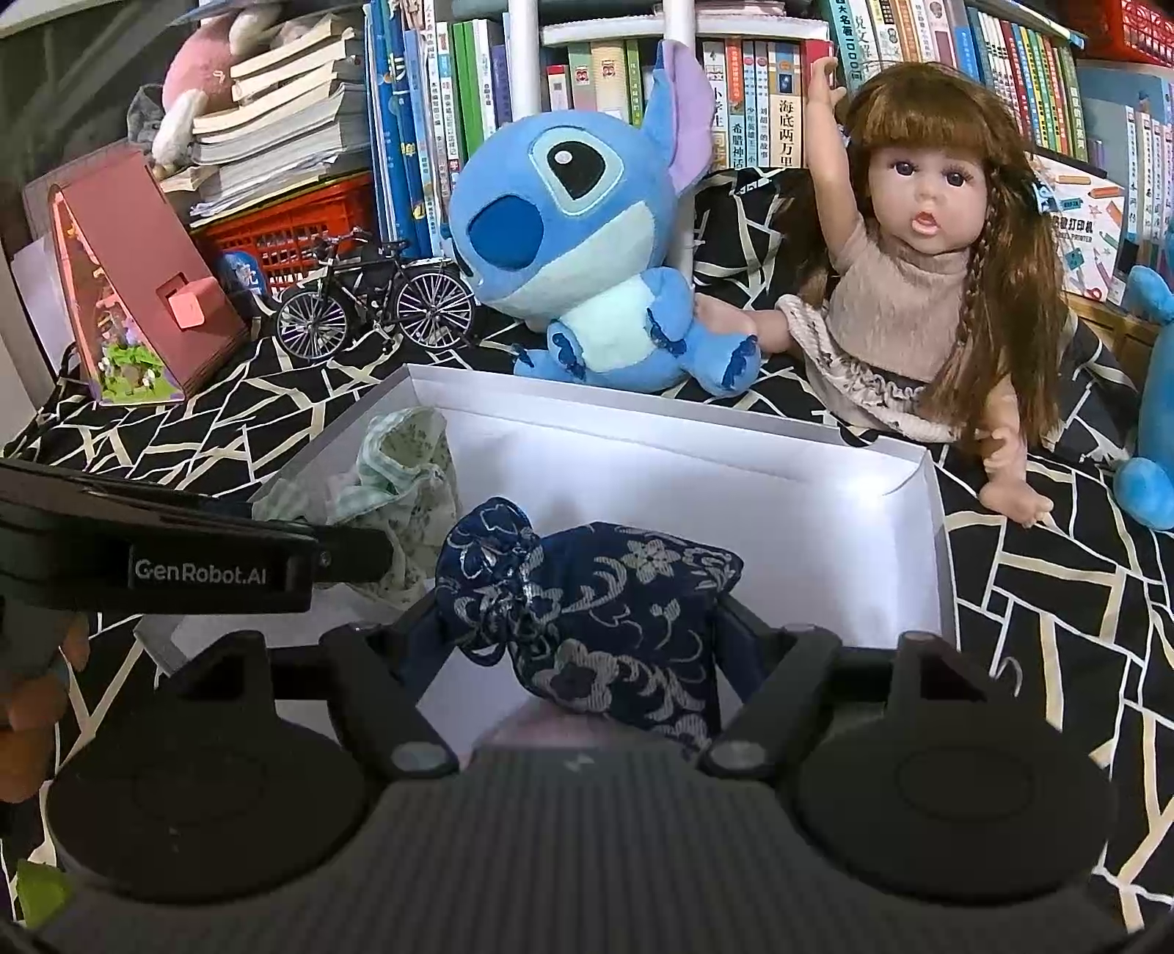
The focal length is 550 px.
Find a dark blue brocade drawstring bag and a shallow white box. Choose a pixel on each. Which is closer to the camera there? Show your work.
Dark blue brocade drawstring bag: pixel (601, 614), depth ≈ 13.7 cm
Shallow white box: pixel (837, 531), depth ≈ 23.3 cm
Depths: 13.7 < 23.3
Closer to the camera: dark blue brocade drawstring bag
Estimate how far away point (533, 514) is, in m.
0.26
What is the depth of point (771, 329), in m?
0.33
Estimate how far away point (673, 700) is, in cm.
12.5
